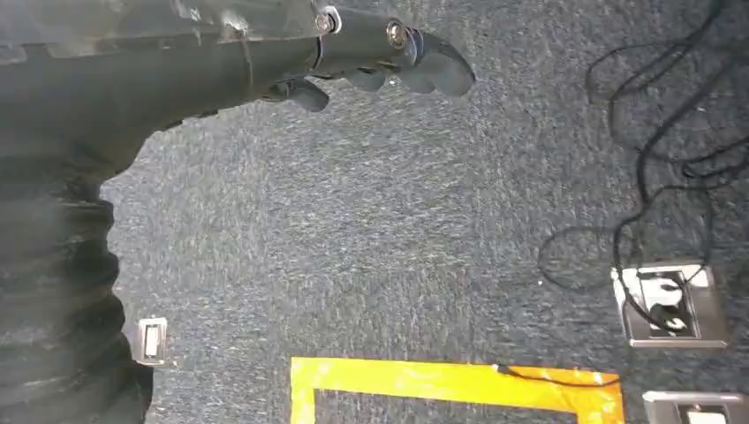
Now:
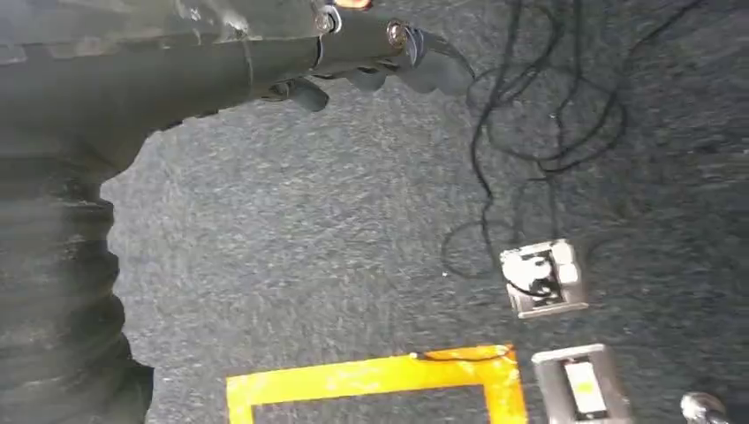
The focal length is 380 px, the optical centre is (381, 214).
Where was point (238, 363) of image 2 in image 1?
[304, 344]
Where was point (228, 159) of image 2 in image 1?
[305, 132]
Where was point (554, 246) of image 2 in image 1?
[685, 266]
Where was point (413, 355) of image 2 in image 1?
[495, 367]
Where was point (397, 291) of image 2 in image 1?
[481, 293]
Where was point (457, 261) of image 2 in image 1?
[557, 270]
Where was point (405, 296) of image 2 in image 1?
[491, 301]
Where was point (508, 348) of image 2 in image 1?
[612, 378]
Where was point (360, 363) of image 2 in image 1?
[433, 365]
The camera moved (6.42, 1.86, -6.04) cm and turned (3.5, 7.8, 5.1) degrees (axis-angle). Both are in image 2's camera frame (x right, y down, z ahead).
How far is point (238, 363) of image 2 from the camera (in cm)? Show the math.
Same point in image 1: (304, 344)
Lens distortion: small
Corrected for the turn = (304, 344) rotated by (-3.5, -7.8, -5.1) degrees = (260, 385)
Disparity in x = 260 - 238 = 22 px
Pixels from centre = 260 - 381 = -121 px
Depth = (focal length * move right - pixels from centre * move ahead) / disparity = (380 * 6.42 - (-121) * (-6.04)) / 22 = (2439.6 - 730.84) / 22 = 1708.76 / 22 = 77.7 cm
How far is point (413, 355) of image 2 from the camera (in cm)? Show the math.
Same point in image 1: (495, 367)
Lens distortion: small
Corrected for the turn = (495, 367) rotated by (-3.5, -7.8, -5.1) degrees = (457, 380)
Disparity in x = 457 - 413 = 44 px
Pixels from centre = 457 - 381 = 76 px
Depth = (focal length * move right - pixels from centre * move ahead) / disparity = (380 * 6.42 - 76 * (-6.04)) / 44 = (2439.6 - (-459.04)) / 44 = 2898.64 / 44 = 65.9 cm
